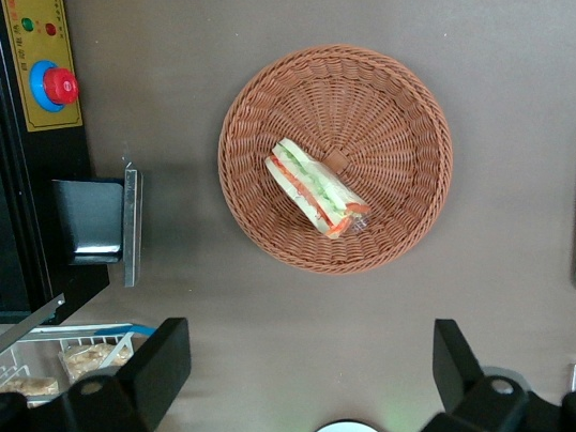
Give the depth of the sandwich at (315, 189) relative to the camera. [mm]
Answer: 499 mm
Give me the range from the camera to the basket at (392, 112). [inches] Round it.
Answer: 21 in
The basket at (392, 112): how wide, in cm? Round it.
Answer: 29 cm
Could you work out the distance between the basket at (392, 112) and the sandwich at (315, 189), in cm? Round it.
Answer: 15 cm
